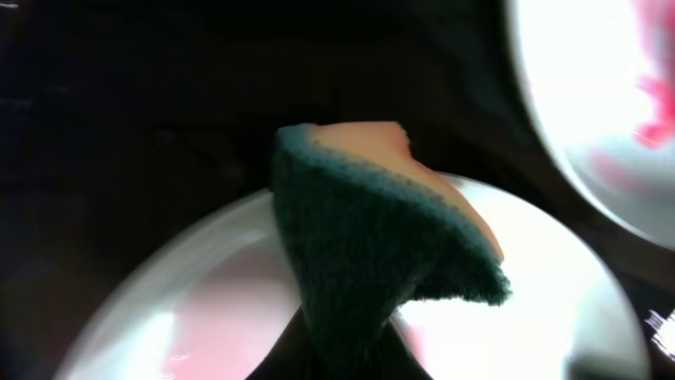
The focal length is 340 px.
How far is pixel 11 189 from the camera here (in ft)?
0.30

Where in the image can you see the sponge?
[368, 243]

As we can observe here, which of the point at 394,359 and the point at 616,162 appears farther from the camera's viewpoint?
the point at 616,162

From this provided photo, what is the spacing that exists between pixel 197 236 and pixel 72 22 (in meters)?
0.07

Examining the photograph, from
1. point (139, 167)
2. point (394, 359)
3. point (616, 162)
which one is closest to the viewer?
point (394, 359)

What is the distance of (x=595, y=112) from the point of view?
0.12 meters

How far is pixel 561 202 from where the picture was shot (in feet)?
0.39

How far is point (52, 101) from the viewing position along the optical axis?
0.09 meters

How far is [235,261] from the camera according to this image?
107 millimetres

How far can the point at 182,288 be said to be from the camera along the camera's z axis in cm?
10.6

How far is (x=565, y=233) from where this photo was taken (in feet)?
0.40

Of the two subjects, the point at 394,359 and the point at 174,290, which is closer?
the point at 394,359

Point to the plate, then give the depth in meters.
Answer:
(558,316), 0.127 meters

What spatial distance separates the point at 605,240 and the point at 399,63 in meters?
0.10

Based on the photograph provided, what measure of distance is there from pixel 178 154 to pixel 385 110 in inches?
2.45

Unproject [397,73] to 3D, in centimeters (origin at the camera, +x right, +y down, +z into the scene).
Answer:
(1.7, -3.6, 10.4)

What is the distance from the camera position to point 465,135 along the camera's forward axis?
4.35 inches

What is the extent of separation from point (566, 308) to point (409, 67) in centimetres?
10.7

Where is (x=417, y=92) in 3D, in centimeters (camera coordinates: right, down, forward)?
(2.3, -3.0, 10.6)
